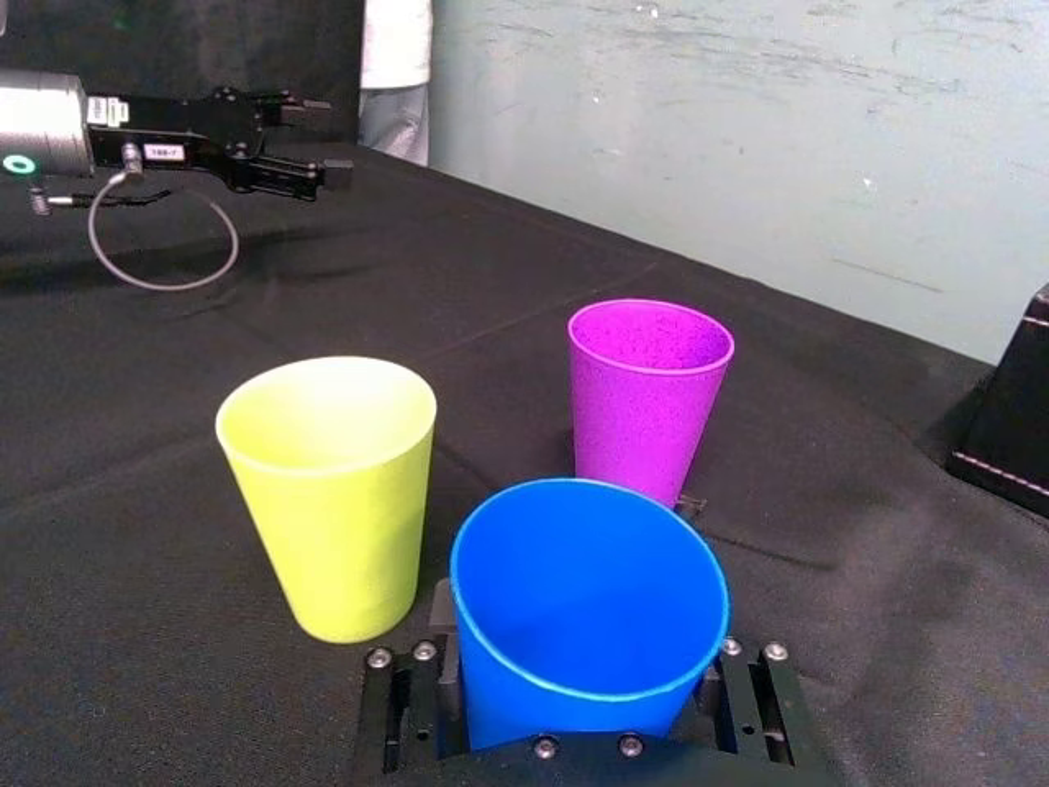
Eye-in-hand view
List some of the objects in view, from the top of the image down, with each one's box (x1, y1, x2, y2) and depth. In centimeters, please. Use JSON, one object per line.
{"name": "black box", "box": [947, 285, 1049, 516], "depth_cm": 29.7}
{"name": "purple cup", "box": [567, 298, 734, 507], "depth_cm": 22.4}
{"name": "yellow cup", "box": [216, 356, 436, 643], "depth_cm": 22.6}

